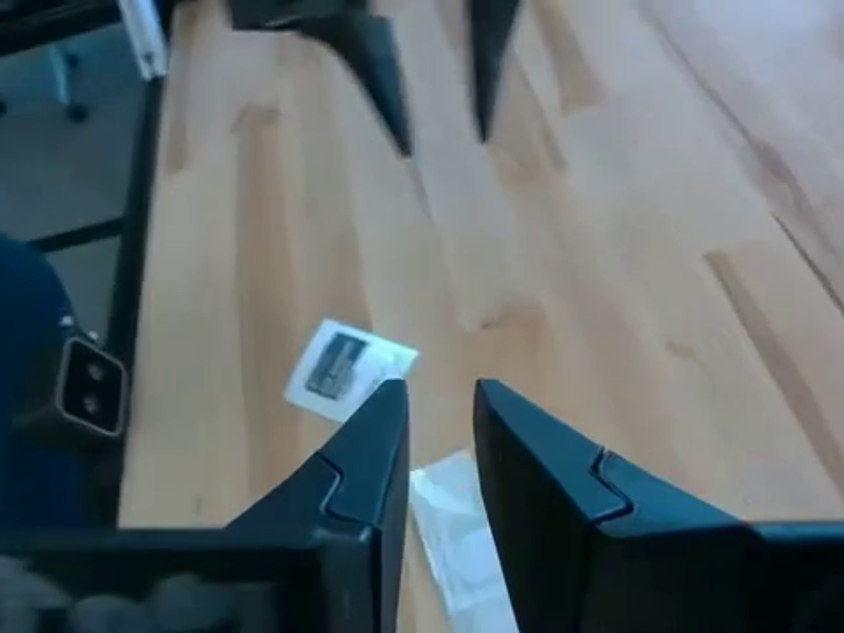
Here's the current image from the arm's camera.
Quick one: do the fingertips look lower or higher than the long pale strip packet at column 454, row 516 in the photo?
higher
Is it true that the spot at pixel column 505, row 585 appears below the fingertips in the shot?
yes
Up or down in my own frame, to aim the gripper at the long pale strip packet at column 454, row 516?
down
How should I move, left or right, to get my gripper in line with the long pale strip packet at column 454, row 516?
right
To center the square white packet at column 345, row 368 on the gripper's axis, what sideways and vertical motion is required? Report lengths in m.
left by 0.039m, down by 0.077m
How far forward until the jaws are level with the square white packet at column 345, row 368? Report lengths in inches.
about 6.9in
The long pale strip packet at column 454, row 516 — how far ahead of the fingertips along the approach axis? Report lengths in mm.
about 108mm
